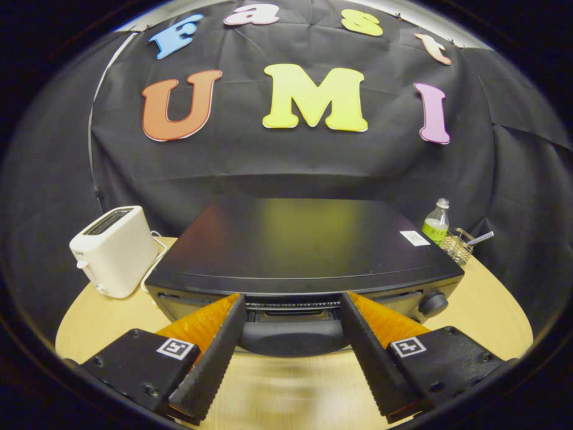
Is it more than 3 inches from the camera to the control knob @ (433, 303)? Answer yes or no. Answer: yes
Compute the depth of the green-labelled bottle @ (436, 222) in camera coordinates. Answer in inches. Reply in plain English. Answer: Along the camera's viewing axis, the green-labelled bottle @ (436, 222) is 12.7 inches out.
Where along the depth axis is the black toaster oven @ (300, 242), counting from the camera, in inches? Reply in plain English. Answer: The distance between the lens and the black toaster oven @ (300, 242) is 8.1 inches.
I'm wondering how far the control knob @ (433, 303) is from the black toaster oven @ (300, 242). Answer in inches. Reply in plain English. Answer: Measured point to point, the black toaster oven @ (300, 242) and the control knob @ (433, 303) are 6.4 inches apart.
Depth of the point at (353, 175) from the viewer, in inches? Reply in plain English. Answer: The distance from the camera to the point at (353, 175) is 23.2 inches.
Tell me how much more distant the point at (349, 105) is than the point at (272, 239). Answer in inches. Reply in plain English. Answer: Along the depth axis, the point at (349, 105) lies beyond the point at (272, 239) by 12.3 inches.
